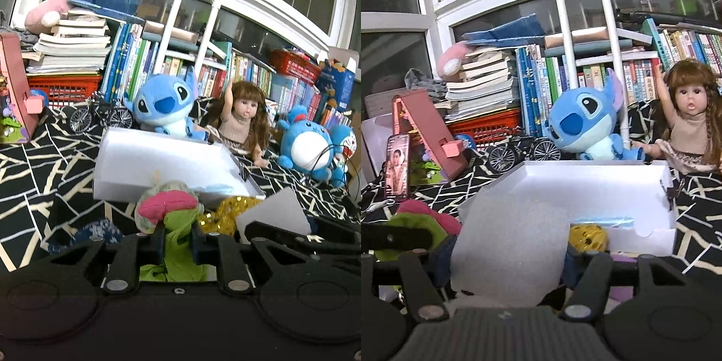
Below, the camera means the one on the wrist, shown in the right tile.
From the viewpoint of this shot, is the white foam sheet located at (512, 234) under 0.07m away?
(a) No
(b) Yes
(a) No
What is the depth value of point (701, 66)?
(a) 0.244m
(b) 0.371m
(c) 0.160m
(b) 0.371m
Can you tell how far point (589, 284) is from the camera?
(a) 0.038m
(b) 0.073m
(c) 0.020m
(b) 0.073m
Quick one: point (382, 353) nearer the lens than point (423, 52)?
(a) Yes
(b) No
(a) Yes
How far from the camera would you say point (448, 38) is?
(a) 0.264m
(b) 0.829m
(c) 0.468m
(b) 0.829m
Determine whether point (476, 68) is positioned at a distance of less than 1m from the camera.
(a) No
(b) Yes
(b) Yes
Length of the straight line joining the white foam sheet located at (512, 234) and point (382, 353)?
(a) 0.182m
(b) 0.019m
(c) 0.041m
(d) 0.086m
(d) 0.086m
